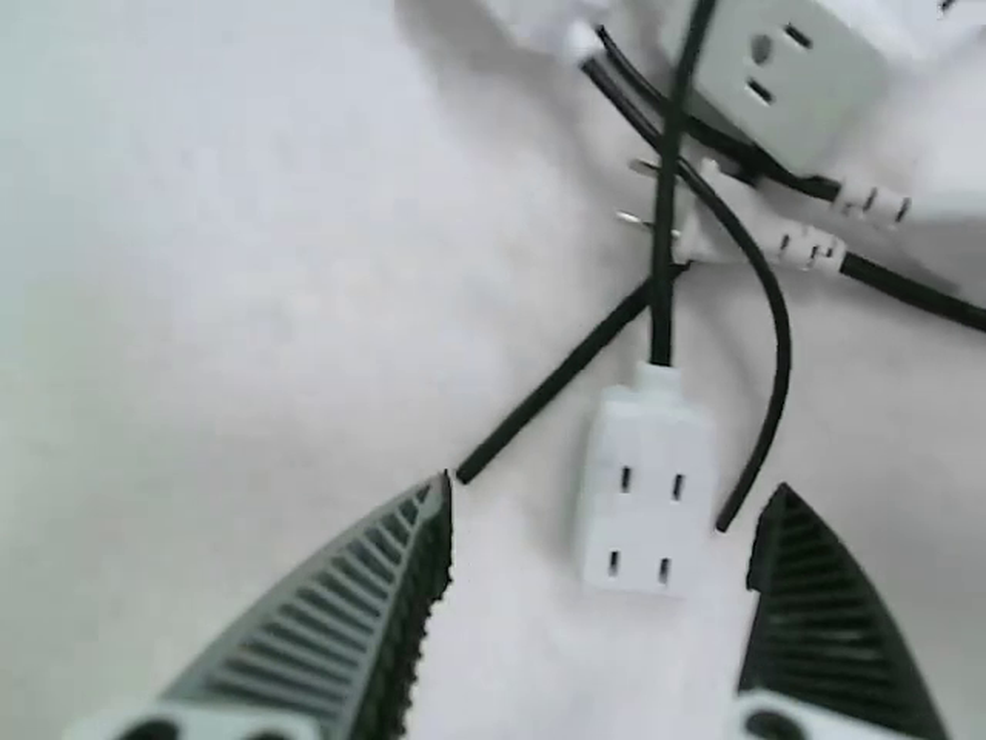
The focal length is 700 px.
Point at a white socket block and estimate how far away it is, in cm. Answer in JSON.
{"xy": [643, 463], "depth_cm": 16.2}
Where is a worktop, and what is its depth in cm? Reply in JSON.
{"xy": [187, 232], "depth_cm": 17.0}
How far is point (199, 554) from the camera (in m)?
0.187
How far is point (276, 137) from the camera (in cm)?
16.3
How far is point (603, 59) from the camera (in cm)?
15.3
